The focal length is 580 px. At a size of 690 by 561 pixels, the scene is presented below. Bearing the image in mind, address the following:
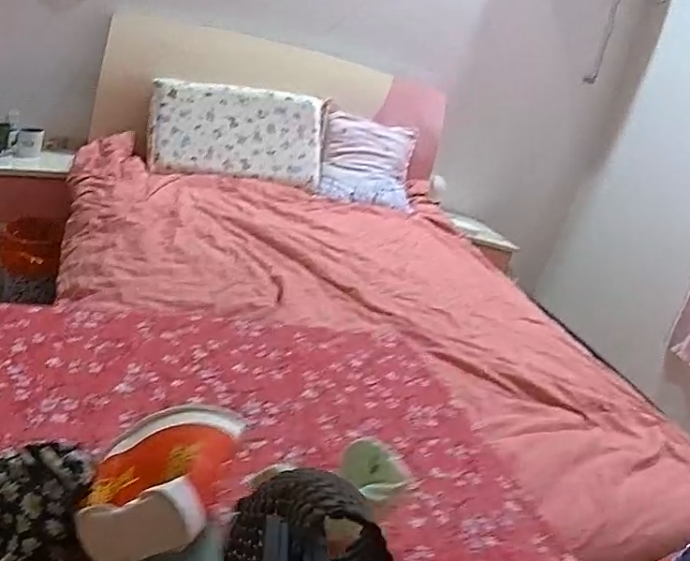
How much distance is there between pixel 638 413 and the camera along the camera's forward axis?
4.321 ft

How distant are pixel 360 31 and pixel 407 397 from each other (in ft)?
7.289

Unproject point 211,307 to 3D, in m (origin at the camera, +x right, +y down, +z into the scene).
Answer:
(-0.262, 0.050, 1.113)

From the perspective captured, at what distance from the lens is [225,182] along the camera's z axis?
197.4 centimetres

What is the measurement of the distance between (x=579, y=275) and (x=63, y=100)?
2.778m

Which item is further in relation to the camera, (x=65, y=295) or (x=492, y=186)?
(x=492, y=186)

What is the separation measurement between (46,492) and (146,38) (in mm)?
2126

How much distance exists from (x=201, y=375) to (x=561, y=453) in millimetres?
816

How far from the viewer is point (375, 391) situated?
19.42 inches

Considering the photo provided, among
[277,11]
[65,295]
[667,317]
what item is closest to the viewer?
[65,295]

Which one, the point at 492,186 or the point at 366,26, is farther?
the point at 492,186

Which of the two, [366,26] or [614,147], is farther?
[614,147]

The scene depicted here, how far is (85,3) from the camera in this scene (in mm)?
1876

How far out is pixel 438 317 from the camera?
1476 mm

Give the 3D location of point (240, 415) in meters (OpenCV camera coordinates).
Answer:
(-0.075, 0.096, 0.401)

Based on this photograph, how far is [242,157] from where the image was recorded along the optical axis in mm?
2075

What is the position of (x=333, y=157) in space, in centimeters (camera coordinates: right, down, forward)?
(-4.0, -50.1, 231.3)

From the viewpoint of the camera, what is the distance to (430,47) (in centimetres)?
252.1

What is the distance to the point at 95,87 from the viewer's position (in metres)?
2.027

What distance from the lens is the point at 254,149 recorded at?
2.101m

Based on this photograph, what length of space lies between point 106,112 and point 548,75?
2.180 metres

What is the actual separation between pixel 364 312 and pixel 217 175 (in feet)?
3.104

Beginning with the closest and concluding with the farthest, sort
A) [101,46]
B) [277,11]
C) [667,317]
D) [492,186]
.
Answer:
[101,46] → [277,11] → [667,317] → [492,186]
